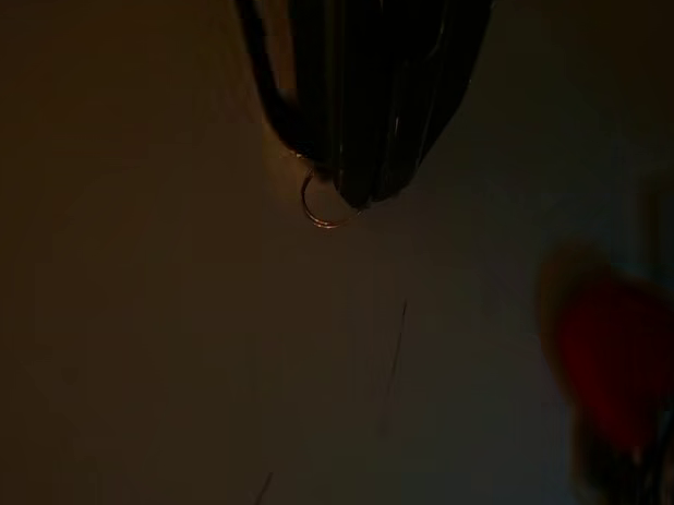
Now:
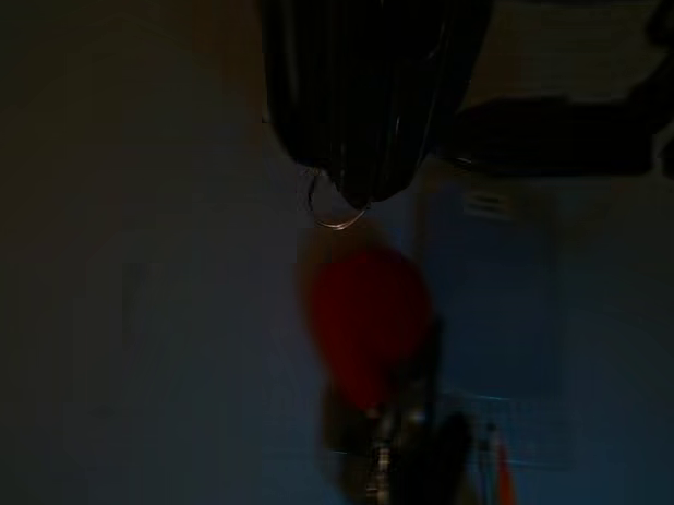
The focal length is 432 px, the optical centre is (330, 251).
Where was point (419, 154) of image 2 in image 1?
on the gripper
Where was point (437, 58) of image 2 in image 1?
on the gripper
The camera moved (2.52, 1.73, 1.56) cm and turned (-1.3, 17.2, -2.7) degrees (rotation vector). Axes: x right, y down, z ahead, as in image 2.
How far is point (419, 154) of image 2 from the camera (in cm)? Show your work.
Same point in image 1: it moves with the camera, so can't triangulate
Estimated depth: about 8.2 cm
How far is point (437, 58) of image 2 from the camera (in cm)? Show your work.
Same point in image 1: it moves with the camera, so can't triangulate
Estimated depth: about 6.4 cm
